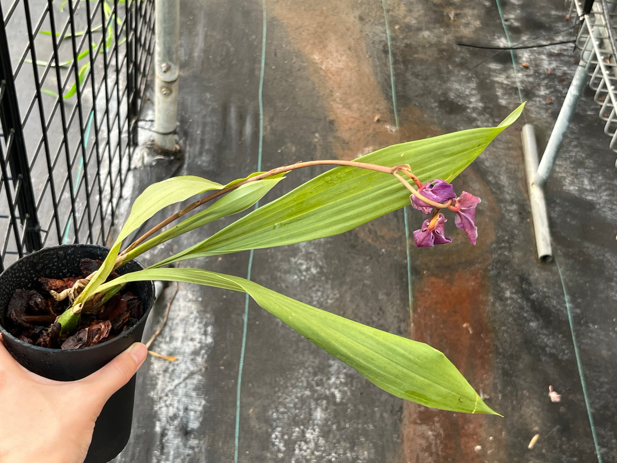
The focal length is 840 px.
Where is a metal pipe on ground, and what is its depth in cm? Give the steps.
Location: (536, 195)
Edges: (525, 124), (545, 261)
Size in the image = √((545 - 525)² + (261 - 124)²) = 138 px
Actual size ≈ 26.4 cm
Distance from the camera = focal length · actual size / size in the image = 840 · 26.4 / 138 = 160.7 cm
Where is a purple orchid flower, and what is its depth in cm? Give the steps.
Location: (466, 215)
Edges: (463, 191), (472, 244)
Size in the image = √((472 - 463)² + (244 - 191)²) = 54 px
Actual size ≈ 4.1 cm
Distance from the camera = focal length · actual size / size in the image = 840 · 4.1 / 54 = 63.8 cm
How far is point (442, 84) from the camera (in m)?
1.878
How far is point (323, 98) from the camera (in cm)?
175.2
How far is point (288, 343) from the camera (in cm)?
132.9
